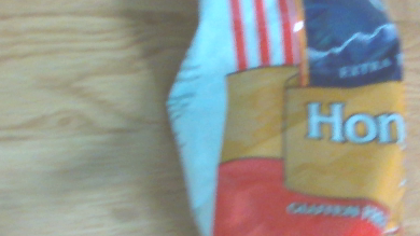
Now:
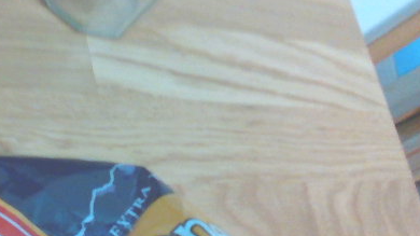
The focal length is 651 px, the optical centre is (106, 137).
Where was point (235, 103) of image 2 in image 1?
out of view
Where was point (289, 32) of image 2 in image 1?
out of view
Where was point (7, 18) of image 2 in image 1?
out of view
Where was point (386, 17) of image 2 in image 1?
out of view
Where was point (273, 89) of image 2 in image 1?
out of view
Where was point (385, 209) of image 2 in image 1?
out of view
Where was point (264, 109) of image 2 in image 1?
out of view
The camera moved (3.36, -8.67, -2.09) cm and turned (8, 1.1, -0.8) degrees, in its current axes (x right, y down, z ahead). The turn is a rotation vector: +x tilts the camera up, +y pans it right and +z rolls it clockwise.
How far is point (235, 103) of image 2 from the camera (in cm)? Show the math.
In image 1: out of view, so can't triangulate
Estimated depth: about 41.2 cm
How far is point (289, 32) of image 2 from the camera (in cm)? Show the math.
In image 1: out of view, so can't triangulate
Estimated depth: about 46.8 cm
